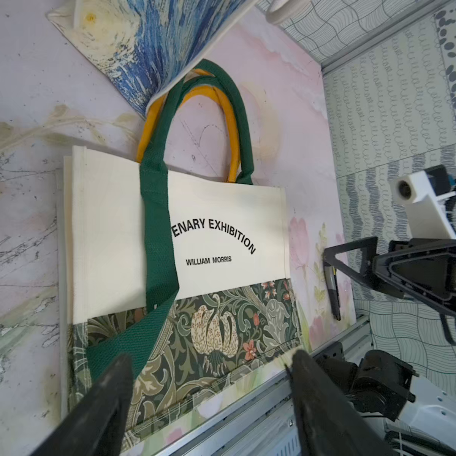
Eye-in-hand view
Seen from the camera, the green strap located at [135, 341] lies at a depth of 22.8 centimeters.
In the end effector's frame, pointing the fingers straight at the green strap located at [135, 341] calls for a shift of 6.9 centimeters left and 10.3 centimeters down.
